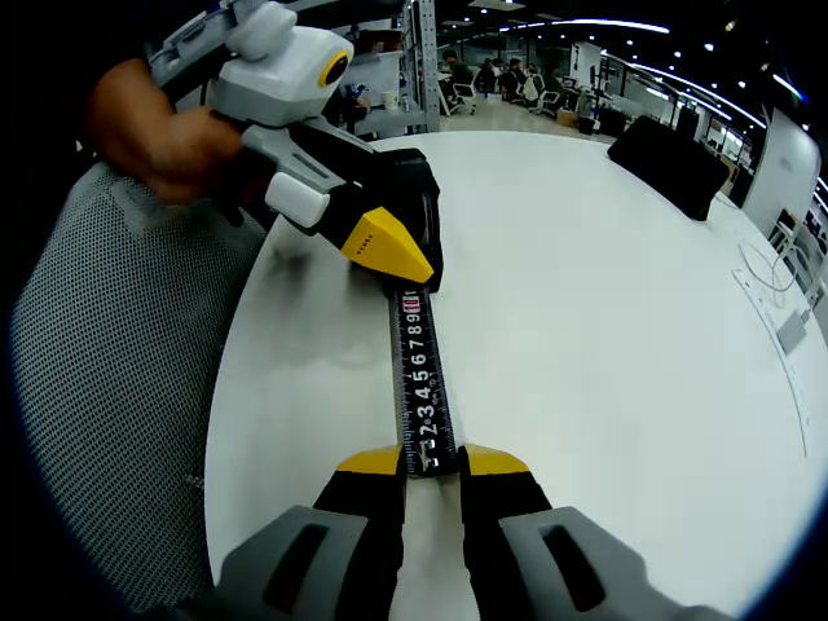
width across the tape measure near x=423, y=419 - 2.5 cm
